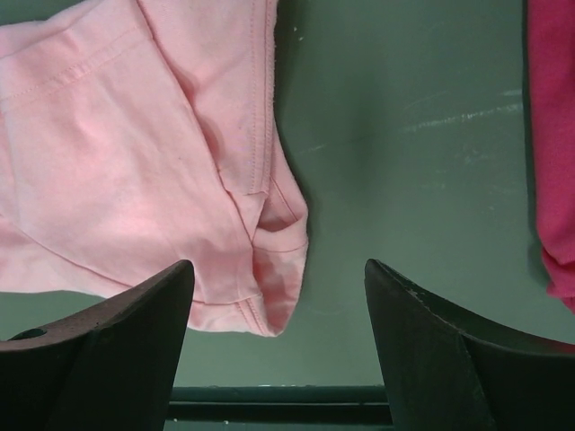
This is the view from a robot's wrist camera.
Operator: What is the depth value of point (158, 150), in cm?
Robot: 20.7 centimeters.
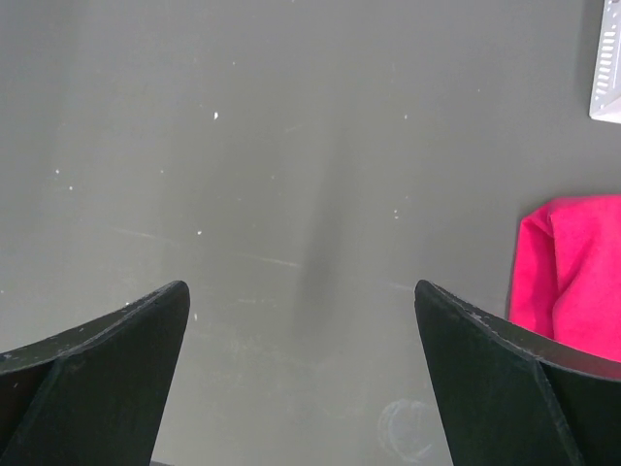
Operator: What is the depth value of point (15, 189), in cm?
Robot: 34.7 centimeters.
